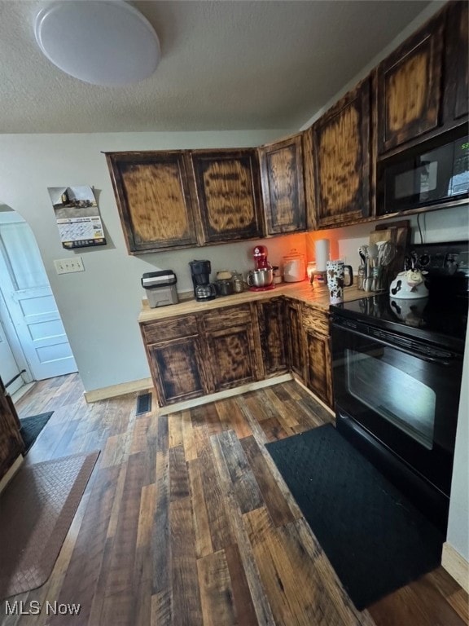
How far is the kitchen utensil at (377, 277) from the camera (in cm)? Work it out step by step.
Edge pixels: (377, 265), (376, 292)
Physical span ≈ 17.9 cm
Apparent span = √((377 − 376)² + (292 − 265)²) = 27 px
Focal length ≈ 240 px
Depth = focal length × physical span ÷ apparent span = 240 × 17.9 ÷ 27 = 159.1 cm
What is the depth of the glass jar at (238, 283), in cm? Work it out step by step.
Edge pixels: (236, 272), (238, 293)
Physical span ≈ 21.0 cm
Apparent span = √((238 − 236)² + (293 − 272)²) = 21 px
Depth = focal length × physical span ÷ apparent span = 240 × 21.0 ÷ 21 = 240.0 cm
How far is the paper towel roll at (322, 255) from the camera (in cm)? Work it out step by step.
Edge pixels: (321, 238), (322, 272)
Physical span ≈ 30.7 cm
Apparent span = √((322 − 321)² + (272 − 238)²) = 34 px
Depth = focal length × physical span ÷ apparent span = 240 × 30.7 ÷ 34 = 216.7 cm
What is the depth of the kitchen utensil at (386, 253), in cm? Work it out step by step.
Edge pixels: (386, 240), (386, 266)
Physical span ≈ 16.5 cm
Apparent span = 266 − 240 = 26 px
Depth = focal length × physical span ÷ apparent span = 240 × 16.5 ÷ 26 = 152.3 cm
